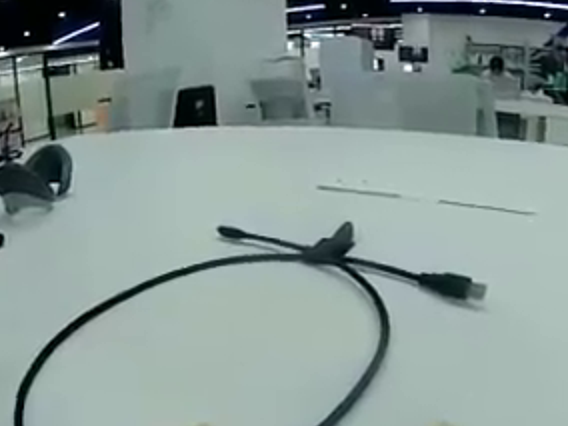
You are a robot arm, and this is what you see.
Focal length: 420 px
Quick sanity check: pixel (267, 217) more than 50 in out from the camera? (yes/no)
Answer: no
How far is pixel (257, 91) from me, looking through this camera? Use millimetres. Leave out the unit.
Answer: 2895
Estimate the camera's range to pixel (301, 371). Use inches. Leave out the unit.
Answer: 8.9
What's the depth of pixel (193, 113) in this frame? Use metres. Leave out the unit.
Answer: 2.862
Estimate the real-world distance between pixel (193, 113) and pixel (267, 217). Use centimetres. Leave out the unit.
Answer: 255.5
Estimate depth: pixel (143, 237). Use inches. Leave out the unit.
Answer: 17.9
